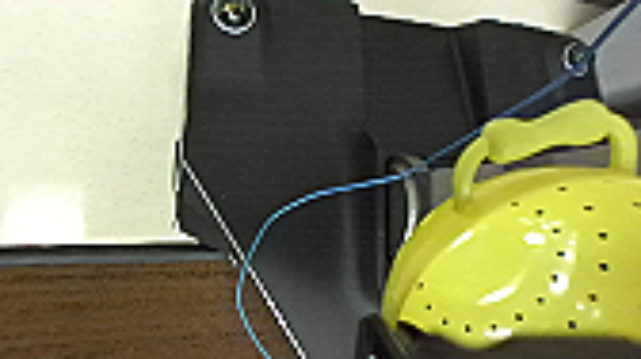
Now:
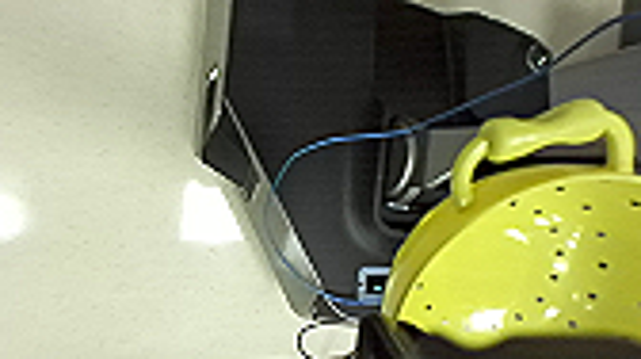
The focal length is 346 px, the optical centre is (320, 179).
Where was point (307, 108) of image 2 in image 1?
[283, 161]
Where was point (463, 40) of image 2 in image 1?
[475, 51]
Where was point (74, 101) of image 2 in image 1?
[70, 177]
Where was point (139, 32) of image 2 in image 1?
[130, 99]
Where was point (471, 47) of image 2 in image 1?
[485, 58]
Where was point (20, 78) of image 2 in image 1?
[19, 162]
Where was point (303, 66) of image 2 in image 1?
[275, 113]
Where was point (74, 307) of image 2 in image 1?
out of view
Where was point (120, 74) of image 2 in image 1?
[113, 144]
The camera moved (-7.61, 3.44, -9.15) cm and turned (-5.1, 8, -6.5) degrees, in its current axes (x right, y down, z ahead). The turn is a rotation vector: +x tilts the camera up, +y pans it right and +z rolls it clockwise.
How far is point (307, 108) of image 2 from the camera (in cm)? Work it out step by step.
Match in image 1: (283, 161)
Lens distortion: small
Without the rotation = (283, 161) rotated by (5.1, -8, 6.5) degrees = (237, 122)
Disparity in x = 237 - 307 = -70 px
Pixels from centre = 237 - 320 = -83 px
Depth = (focal length × move right - pixels from centre × move ahead) / disparity = (346 × (-7.61) - (-83) × (-9.15)) / (-70) = (-2633.06 - 759.45) / (-70) = -3392.51 / (-70) = 48.5 cm
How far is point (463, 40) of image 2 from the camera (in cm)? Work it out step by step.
Match in image 1: (475, 51)
Lens distortion: small
Without the rotation = (475, 51) rotated by (5.1, -8, 6.5) degrees = (439, 38)
Disparity in x = 439 - 463 = -24 px
Pixels from centre = 439 - 320 = 119 px
Depth = (focal length × move right - pixels from centre × move ahead) / disparity = (346 × (-7.61) - 119 × (-9.15)) / (-24) = (-2633.06 - (-1088.85)) / (-24) = -1544.21 / (-24) = 64.3 cm
